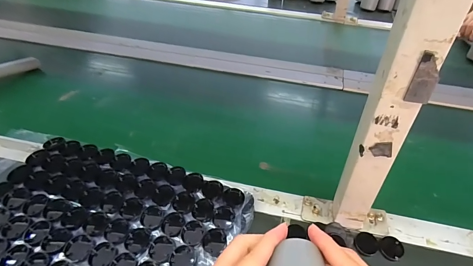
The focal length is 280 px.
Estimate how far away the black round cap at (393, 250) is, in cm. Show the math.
Edge pixels: (379, 249), (404, 249)
Real size ≈ 3.3 cm
Apparent size = 404 - 379 = 25 px
Depth = focal length × real size / apparent size = 280 × 3.3 / 25 = 37.0 cm
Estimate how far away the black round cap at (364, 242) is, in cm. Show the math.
Edge pixels: (353, 244), (378, 244)
Real size ≈ 3.3 cm
Apparent size = 378 - 353 = 25 px
Depth = focal length × real size / apparent size = 280 × 3.3 / 25 = 37.0 cm
